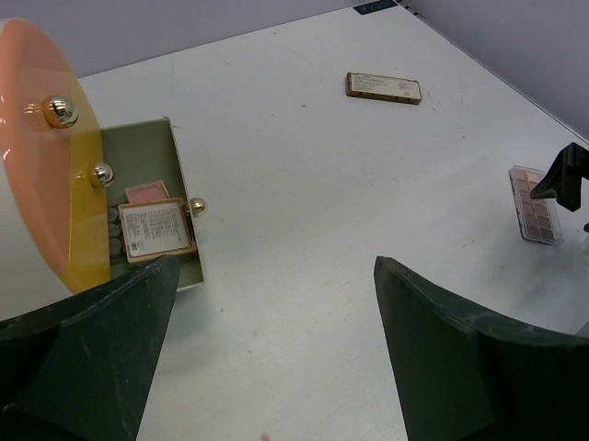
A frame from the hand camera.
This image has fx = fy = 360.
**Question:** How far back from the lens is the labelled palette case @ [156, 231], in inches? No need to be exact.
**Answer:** about 15 inches

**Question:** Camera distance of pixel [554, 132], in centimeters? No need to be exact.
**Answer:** about 62 centimeters

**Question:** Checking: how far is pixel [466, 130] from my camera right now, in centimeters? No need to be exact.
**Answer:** about 60 centimeters

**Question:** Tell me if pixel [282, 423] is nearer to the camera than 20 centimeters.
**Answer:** no

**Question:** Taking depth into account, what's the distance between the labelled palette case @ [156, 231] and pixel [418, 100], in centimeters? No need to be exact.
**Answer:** about 48 centimeters

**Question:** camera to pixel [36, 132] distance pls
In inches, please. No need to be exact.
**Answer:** about 9 inches

